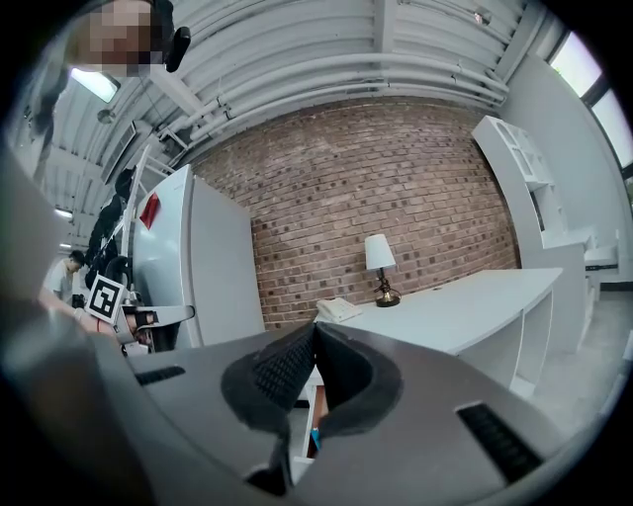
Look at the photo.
From the viewpoint of this photo, the point at (330, 132) is 101.7 cm away.
Along the camera's viewing axis, the point at (253, 207) is 104.9 cm out.
Measured point to point, the point at (253, 207) and the point at (184, 286) are 79.0 cm apart.
